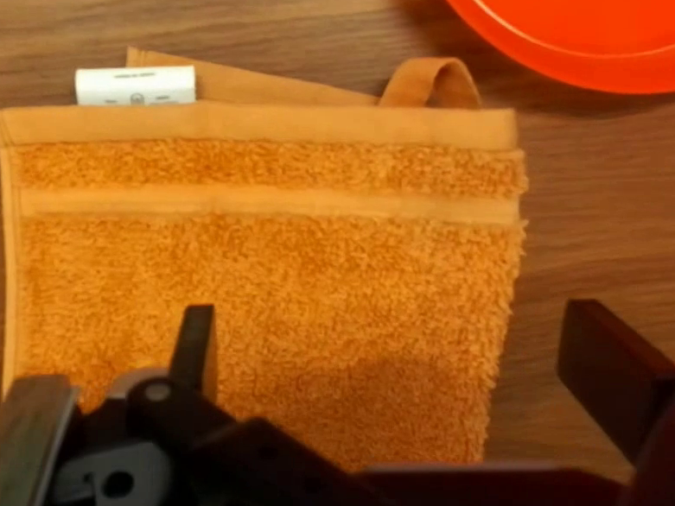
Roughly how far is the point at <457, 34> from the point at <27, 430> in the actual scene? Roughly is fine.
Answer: I get 208 millimeters.
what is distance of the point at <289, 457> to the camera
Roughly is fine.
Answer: Roughly 90 millimeters.
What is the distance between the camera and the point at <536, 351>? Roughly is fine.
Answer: The depth is 271 millimeters.
